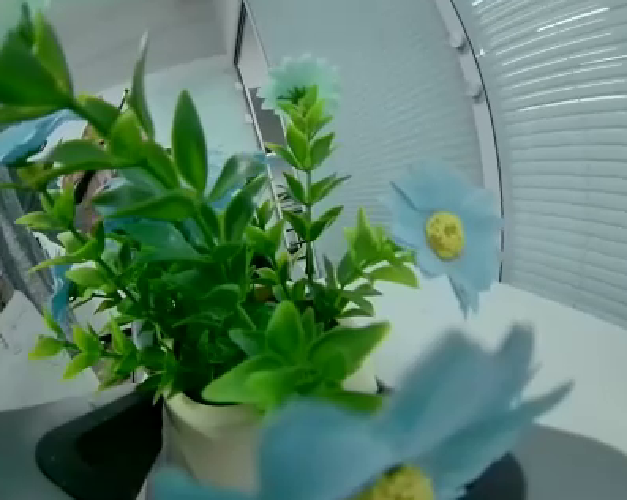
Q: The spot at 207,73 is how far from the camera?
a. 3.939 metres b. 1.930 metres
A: b. 1.930 metres
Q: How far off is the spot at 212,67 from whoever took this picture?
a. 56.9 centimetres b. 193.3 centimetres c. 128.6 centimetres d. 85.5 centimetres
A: b. 193.3 centimetres
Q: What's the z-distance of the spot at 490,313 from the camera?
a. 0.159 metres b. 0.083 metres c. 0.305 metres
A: c. 0.305 metres
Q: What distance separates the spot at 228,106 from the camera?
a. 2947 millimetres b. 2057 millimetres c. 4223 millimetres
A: b. 2057 millimetres
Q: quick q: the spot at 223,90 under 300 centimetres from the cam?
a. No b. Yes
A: b. Yes
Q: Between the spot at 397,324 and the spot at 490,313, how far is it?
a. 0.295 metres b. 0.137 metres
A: b. 0.137 metres
